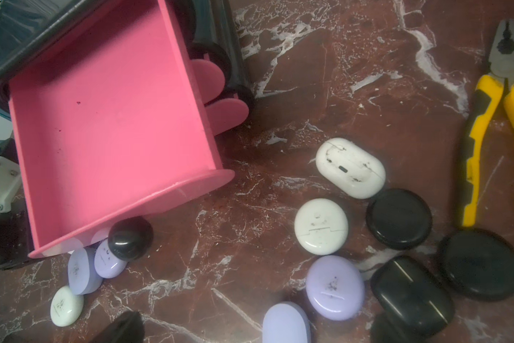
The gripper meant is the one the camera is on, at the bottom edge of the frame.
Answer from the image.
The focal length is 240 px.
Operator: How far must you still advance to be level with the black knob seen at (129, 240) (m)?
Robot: Close to 0.072 metres.
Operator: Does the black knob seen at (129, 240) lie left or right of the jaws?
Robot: Left.
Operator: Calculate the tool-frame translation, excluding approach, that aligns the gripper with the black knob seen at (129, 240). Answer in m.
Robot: It's 0.088 metres left and 0.021 metres down.
